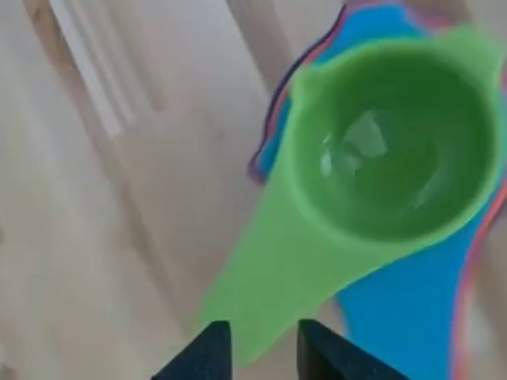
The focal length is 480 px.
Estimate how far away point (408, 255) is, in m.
0.16
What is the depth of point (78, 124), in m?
0.27
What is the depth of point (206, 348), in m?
0.09
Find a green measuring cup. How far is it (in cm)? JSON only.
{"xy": [382, 183], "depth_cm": 16.6}
